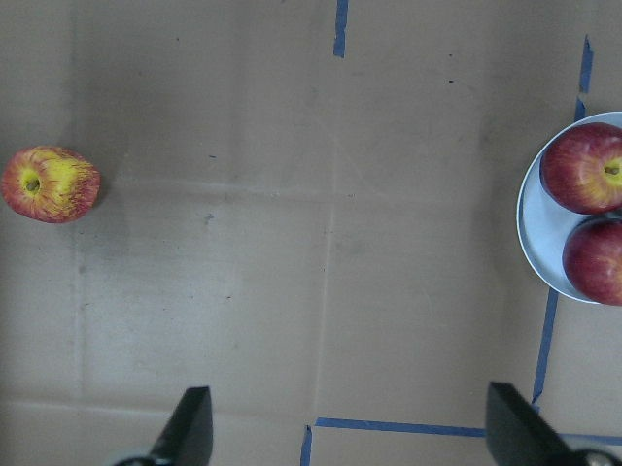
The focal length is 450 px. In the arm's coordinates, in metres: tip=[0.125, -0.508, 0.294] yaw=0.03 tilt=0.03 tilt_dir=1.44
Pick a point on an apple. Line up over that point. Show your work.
Apple: at (51, 184)
Where the gripper would land: (326, 271)
Error right in the picture ≈ -0.226 m
Error up in the picture ≈ 0.088 m
Picture right, in the arm's axes = (cos(yaw), sin(yaw)) = (cos(0.03), sin(0.03)) = (1.000, 0.030)
Picture up, in the arm's axes = (-sin(yaw), cos(yaw)) = (-0.030, 1.000)
Move = error right · picture right + error up · picture up = -0.226 · (1.000, 0.030) + 0.088 · (-0.030, 1.000) = (-0.229, 0.081) m
New position = tip + move = (0.125, -0.508) + (-0.229, 0.081) = (-0.104, -0.427) m
Distance to move = √((-0.229)² + 0.081²) = 0.243 m
Already lined up (within 0.02 m)? 0.243 ≥ 0.02, so no
